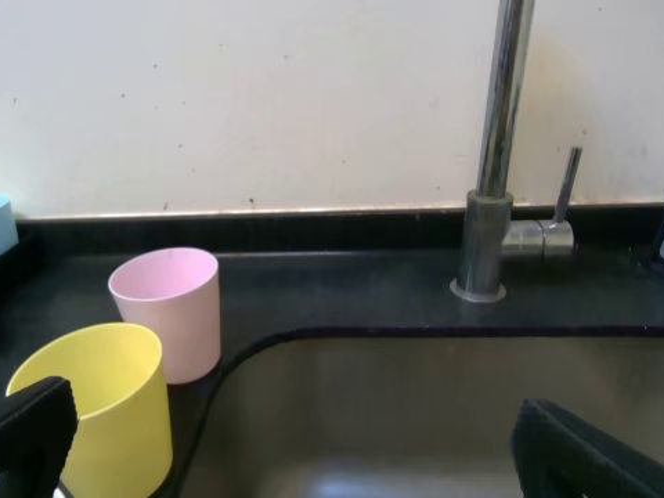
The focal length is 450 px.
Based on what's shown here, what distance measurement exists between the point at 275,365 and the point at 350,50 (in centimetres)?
29.7

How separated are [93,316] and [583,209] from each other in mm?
492

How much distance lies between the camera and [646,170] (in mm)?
479

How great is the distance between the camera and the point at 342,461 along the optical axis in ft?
1.327

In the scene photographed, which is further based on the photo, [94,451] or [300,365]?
[300,365]

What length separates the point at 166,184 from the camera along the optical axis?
0.481 meters

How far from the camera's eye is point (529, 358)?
38.5 cm

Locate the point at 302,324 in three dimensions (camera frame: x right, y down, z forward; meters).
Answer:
(-0.026, 0.064, 0.383)

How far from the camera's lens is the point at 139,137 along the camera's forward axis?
46.0 cm

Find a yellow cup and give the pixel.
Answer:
(100, 407)

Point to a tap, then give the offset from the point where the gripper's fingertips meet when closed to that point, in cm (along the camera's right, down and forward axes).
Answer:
[493,154], offset (13.3, -10.5, 26.9)

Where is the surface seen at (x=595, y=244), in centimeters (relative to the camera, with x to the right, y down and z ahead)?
(27.3, -0.5, 49.0)

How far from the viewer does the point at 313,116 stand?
1.491ft

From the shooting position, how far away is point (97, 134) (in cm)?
45.8

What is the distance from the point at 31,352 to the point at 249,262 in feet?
0.713

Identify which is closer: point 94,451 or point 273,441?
point 94,451

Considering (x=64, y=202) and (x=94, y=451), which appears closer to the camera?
(x=94, y=451)

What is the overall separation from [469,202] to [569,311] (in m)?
0.123

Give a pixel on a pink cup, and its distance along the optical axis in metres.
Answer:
(169, 311), 0.288 metres

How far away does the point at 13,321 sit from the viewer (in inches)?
15.47
